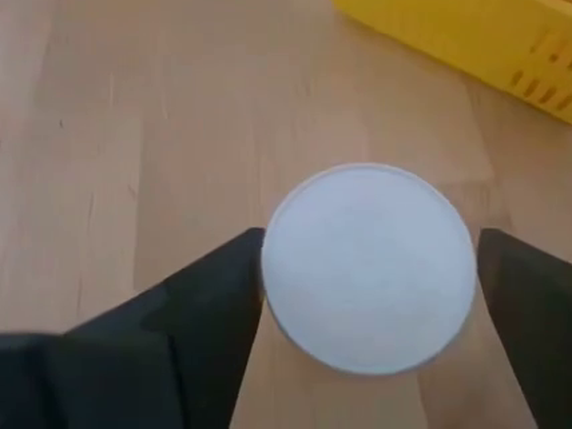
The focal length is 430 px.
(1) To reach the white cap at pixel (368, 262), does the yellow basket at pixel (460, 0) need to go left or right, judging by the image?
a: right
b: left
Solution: b
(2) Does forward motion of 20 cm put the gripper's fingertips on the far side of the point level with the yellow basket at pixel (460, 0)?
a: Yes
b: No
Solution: a
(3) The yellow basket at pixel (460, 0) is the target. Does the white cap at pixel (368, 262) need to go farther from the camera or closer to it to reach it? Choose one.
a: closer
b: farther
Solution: b
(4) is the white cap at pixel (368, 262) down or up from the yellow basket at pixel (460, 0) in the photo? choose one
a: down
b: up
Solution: a
